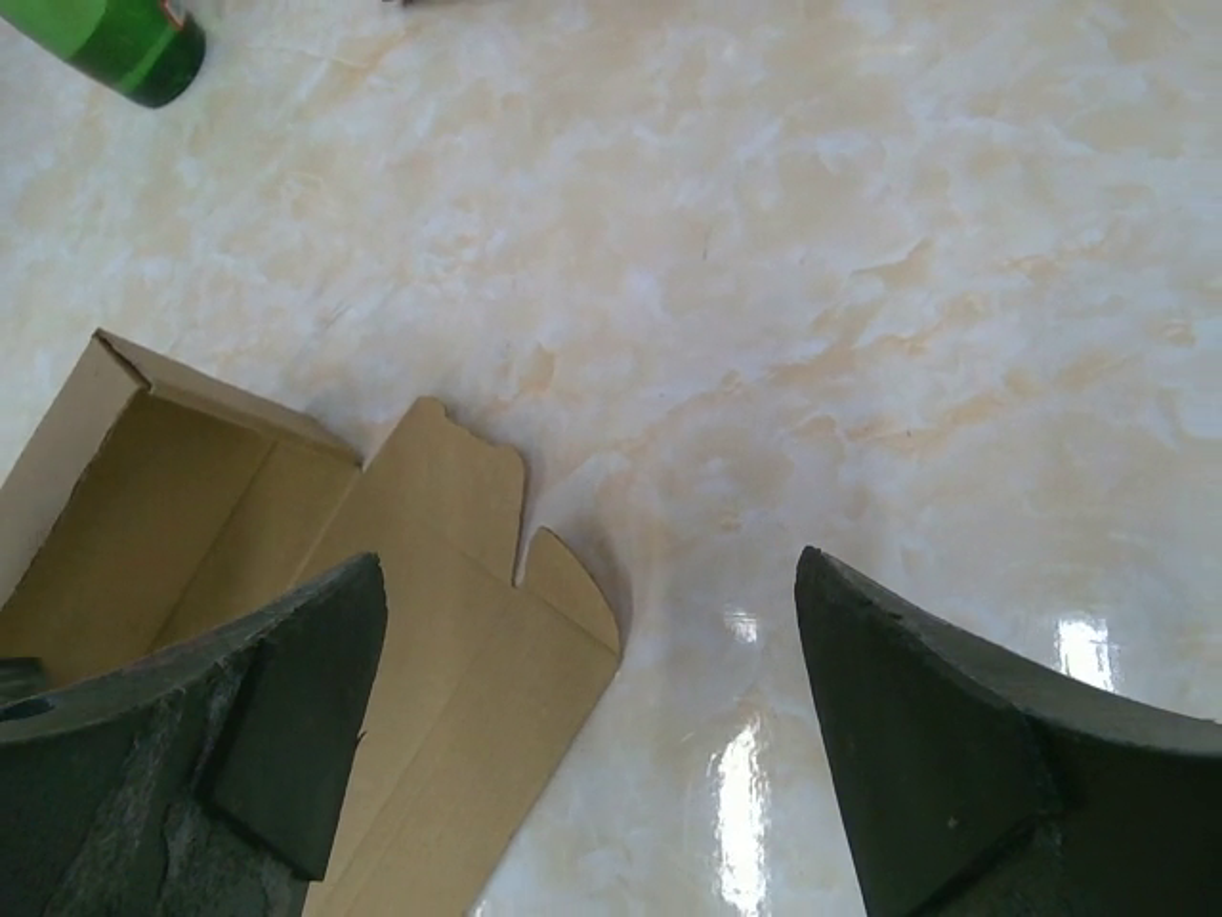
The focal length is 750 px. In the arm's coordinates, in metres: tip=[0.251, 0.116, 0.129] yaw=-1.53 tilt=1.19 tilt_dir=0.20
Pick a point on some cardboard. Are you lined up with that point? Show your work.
Cardboard: at (172, 497)
Going straight down, the gripper lands at: (722, 615)
Gap right in the picture ≈ -0.215 m
Gap up in the picture ≈ 0.048 m
Picture right, in the arm's axes = (cos(yaw), sin(yaw)) = (cos(-1.53), sin(-1.53)) = (0.041, -0.999)
Picture up, in the arm's axes = (-sin(yaw), cos(yaw)) = (0.999, 0.041)
Move = gap right * picture right + gap up * picture up = -0.215 * (0.041, -0.999) + 0.048 * (0.999, 0.041) = (0.039, 0.217) m
Target = tip + move = (0.251, 0.116) + (0.039, 0.217) = (0.290, 0.333) m
Distance to move = sqrt(0.039^2 + 0.217^2) = 0.220 m
Lined up (within 0.02 m)? 0.220 >= 0.02, so no
